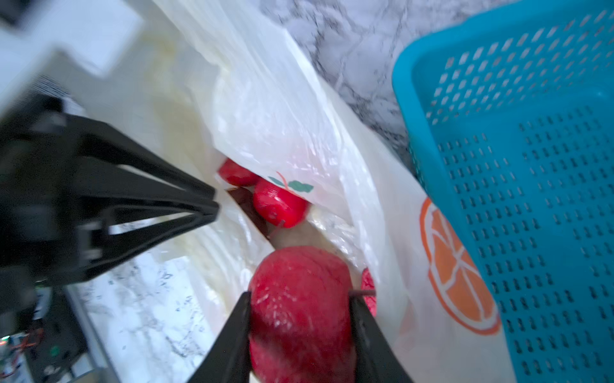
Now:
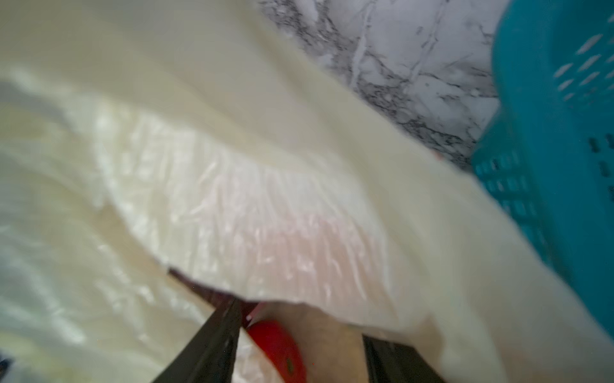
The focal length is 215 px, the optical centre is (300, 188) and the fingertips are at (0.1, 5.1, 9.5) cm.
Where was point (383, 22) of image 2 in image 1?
[353, 66]
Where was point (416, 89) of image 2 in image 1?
[374, 106]
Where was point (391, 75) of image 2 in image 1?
[359, 98]
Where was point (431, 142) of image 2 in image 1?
[385, 138]
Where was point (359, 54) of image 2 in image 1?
[338, 84]
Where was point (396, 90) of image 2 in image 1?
[362, 107]
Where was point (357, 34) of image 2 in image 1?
[337, 72]
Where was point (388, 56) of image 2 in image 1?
[356, 86]
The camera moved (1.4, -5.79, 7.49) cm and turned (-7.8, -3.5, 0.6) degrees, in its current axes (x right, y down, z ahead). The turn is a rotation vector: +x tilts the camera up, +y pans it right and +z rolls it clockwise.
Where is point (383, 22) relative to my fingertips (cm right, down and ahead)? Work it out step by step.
Match in image 1: (353, 66)
Lens distortion: small
Corrected for the turn = (353, 66) rotated by (7.8, 3.5, -0.6) degrees = (371, 20)
Shift in x = 371 - 383 = -12 px
Pixels from centre = 371 - 300 = 71 px
Depth = (focal length * move right - pixels from centre * move ahead) / shift = (215 * 1.4 - 71 * 7.49) / (-12) = (301 - 531.79) / (-12) = -230.79 / (-12) = 19.2 cm
Right of the camera ~ 7.4 cm
Down from the camera ~ -13.8 cm
From the fingertips = (right, down, depth) - fingertips = (7.4, -13.8, 19.2) - (0.1, 5.1, 9.5) = (7.3, -18.9, 9.7) cm
If I closed now, would that point be between the fingertips? no
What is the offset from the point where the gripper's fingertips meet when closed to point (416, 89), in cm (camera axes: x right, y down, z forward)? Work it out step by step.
Match in image 1: (374, 106)
Lens distortion: small
Corrected for the turn = (374, 106) rotated by (7.8, 3.5, -0.6) degrees = (393, 67)
Shift in x = 393 - 416 = -23 px
Pixels from centre = 393 - 300 = 93 px
Depth = (focal length * move right - pixels from centre * move ahead) / shift = (215 * 1.4 - 93 * 7.49) / (-23) = (301 - 696.57) / (-23) = -395.57 / (-23) = 17.2 cm
Right of the camera ~ 9.2 cm
Down from the camera ~ -7.4 cm
From the fingertips = (right, down, depth) - fingertips = (9.2, -7.4, 17.2) - (0.1, 5.1, 9.5) = (9.1, -12.5, 7.7) cm
If I closed now, would that point be between the fingertips? no
